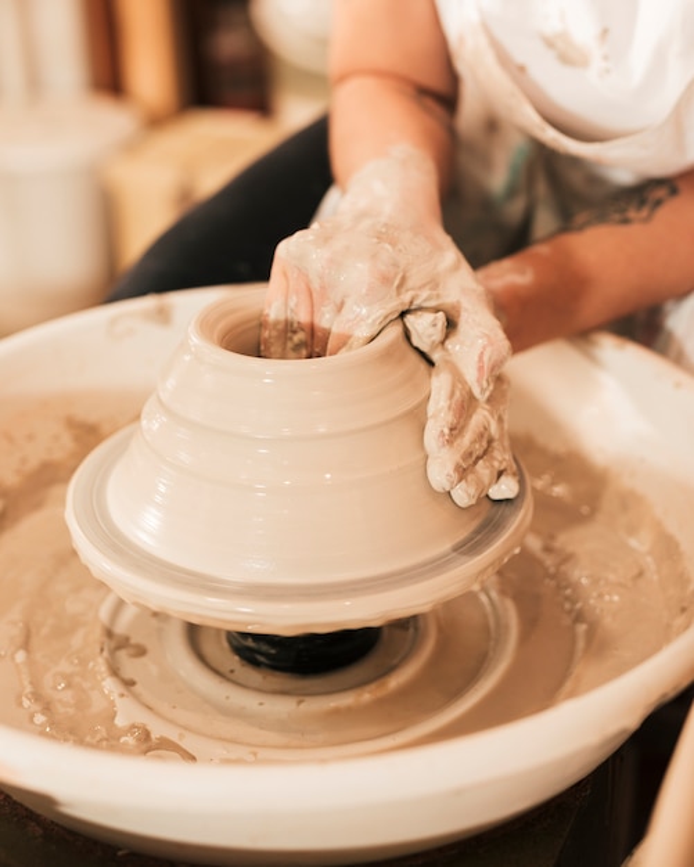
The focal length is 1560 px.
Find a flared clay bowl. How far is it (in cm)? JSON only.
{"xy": [283, 488], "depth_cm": 93.7}
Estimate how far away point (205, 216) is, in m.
1.38
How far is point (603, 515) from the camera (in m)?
1.21
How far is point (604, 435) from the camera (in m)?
1.25
